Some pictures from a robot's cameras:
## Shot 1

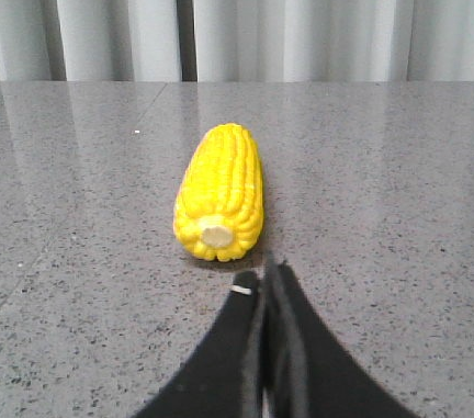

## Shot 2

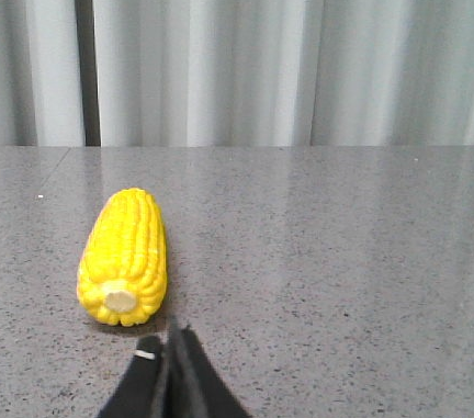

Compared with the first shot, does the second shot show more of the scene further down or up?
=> up
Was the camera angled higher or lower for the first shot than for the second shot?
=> lower
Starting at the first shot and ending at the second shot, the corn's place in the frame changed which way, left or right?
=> left
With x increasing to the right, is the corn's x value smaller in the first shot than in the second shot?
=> no
